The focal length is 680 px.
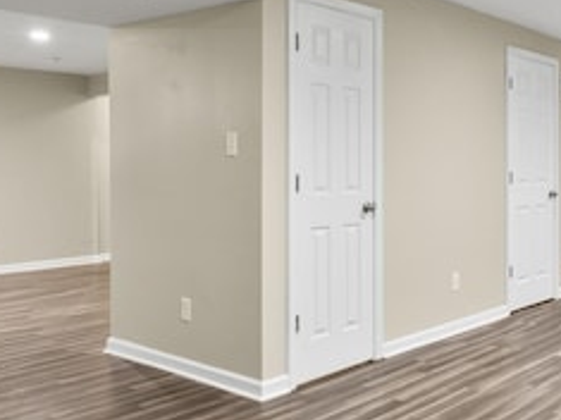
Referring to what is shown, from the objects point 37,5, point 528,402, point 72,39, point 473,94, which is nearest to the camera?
point 528,402

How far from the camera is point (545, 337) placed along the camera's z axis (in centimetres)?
455

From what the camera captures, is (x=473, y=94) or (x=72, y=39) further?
(x=72, y=39)

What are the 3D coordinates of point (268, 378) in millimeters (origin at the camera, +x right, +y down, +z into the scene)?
(-27, 883, 3733)

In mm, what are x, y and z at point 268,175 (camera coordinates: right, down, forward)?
(-33, -190, 3681)

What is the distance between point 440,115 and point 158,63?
73.4 inches

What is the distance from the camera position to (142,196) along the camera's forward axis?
4500 millimetres

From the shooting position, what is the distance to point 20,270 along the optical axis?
8.98m

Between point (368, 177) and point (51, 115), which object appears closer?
point (368, 177)

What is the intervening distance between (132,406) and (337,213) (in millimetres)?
1469

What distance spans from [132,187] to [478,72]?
2.56 m

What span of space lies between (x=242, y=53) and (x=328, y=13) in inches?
22.7

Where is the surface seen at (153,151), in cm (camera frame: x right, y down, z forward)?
(-72, -37, 440)

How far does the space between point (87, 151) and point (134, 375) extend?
5.66 metres

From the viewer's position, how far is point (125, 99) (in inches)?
181

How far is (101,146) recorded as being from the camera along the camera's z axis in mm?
9524

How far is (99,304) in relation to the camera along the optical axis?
22.1ft

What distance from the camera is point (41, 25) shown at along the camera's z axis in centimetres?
632

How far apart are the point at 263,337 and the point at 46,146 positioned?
6287 millimetres

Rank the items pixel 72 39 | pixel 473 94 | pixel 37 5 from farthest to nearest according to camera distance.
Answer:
pixel 72 39 → pixel 473 94 → pixel 37 5

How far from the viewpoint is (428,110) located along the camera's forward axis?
452cm

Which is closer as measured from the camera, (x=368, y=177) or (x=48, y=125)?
(x=368, y=177)

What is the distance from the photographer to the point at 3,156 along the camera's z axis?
8880mm
